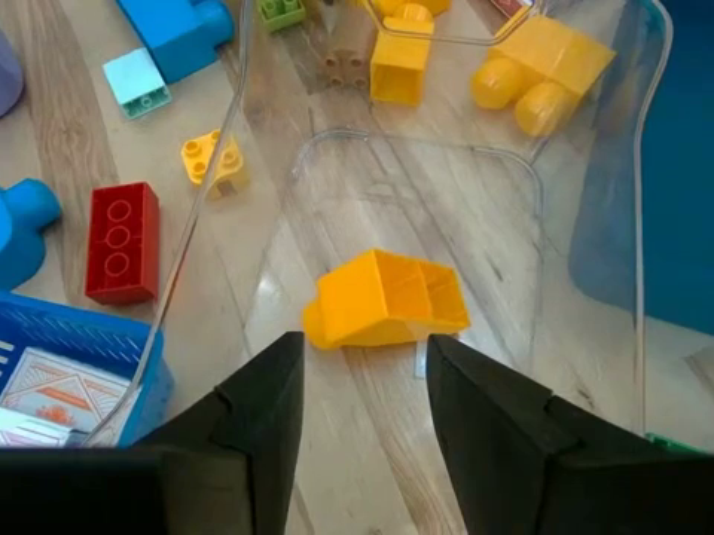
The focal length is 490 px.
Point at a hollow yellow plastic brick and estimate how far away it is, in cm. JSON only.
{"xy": [388, 302], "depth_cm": 19.9}
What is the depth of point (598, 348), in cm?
24.4
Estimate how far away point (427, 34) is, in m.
0.29
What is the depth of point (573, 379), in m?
0.24
